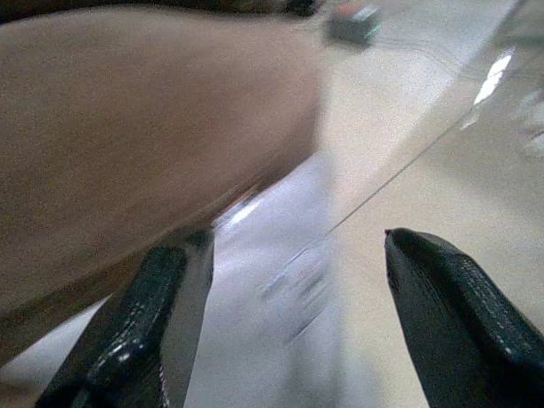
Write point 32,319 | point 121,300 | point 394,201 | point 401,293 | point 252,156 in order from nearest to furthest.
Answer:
point 121,300
point 401,293
point 32,319
point 252,156
point 394,201

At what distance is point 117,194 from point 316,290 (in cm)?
18.7

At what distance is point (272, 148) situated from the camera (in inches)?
15.01

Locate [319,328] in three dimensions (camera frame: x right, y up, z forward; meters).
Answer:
(0.043, -0.113, 0.327)

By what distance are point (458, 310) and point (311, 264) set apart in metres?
0.26

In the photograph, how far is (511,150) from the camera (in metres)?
0.96

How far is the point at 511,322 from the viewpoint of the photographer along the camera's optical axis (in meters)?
0.06

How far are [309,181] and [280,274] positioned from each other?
0.11 m

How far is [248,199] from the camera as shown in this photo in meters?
0.34

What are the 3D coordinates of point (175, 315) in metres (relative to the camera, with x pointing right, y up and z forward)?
(-0.018, -0.021, 0.066)

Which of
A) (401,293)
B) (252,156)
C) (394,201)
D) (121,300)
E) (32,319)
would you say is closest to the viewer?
(121,300)

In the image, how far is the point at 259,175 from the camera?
0.37m

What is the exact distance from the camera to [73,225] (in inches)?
11.09

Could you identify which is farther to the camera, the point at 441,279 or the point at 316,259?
the point at 316,259

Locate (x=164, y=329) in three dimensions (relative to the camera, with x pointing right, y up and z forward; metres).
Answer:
(-0.018, -0.021, 0.061)

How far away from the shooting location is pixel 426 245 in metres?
0.08

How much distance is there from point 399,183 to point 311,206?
59.2 centimetres

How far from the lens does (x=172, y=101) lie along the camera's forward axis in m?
0.36

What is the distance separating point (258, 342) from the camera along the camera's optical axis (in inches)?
11.35

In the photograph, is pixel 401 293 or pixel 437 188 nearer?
pixel 401 293

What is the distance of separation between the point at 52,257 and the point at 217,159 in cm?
15.8

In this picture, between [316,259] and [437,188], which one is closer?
[316,259]

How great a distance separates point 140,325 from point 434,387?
0.197ft
